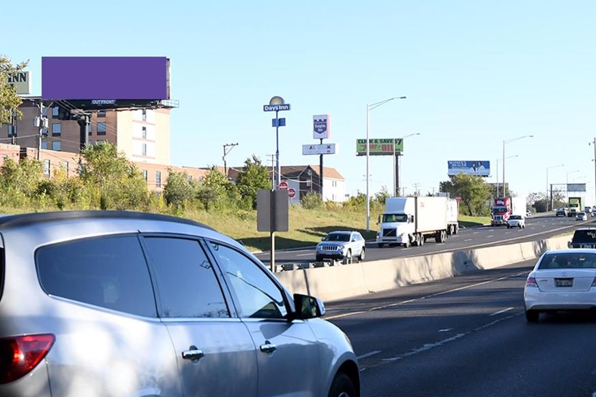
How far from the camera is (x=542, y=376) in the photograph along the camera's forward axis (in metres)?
12.4

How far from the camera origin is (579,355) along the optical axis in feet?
47.2

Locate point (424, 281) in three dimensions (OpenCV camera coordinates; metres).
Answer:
(4.68, 3.08, 35.98)

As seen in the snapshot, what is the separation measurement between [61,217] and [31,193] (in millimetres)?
58000

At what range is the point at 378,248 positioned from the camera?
65.4 meters

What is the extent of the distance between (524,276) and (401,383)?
25.7 meters

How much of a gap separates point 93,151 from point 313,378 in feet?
218

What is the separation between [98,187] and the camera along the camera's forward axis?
221 ft

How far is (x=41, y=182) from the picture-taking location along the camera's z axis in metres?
63.1

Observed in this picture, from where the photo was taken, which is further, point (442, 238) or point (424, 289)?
point (442, 238)

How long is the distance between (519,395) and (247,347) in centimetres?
608

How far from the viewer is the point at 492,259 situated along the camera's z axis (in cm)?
4634

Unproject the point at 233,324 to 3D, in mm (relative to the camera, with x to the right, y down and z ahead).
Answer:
(-379, 742, 5732)

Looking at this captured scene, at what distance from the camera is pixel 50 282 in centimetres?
455

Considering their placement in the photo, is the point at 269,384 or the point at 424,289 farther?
the point at 424,289

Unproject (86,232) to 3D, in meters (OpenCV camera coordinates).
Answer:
(-1.07, 0.17, 4.92)

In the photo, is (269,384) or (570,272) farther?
(570,272)

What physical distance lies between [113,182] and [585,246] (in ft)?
118

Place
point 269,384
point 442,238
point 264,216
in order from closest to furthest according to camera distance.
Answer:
point 269,384, point 264,216, point 442,238

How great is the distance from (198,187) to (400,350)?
210ft

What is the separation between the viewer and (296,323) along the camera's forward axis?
6507 mm

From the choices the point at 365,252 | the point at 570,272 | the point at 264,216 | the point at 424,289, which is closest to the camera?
the point at 570,272

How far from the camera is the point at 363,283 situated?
98.1 feet
